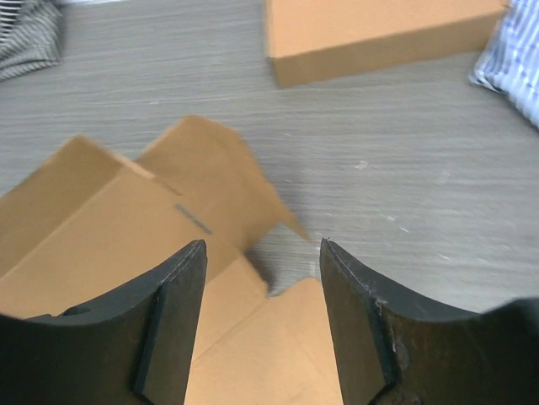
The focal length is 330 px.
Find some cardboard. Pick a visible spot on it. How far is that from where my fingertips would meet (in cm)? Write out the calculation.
Where the fingertips would meet: at (260, 246), depth ≈ 14.9 cm
Cardboard: at (318, 40), depth ≈ 38.6 cm
Forward = object depth − fingertip depth = 38.6 − 14.9 = 23.7 cm
Right of the fingertips ≈ 6.5 cm
Down from the fingertips ≈ -21.3 cm
Straight-line distance = √(forward² + right² + down²) = √(23.7² + 6.5² + (-21.3)²) = 32.5 cm
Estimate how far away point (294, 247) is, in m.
0.385
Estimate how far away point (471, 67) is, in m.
0.397
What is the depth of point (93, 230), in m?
0.270
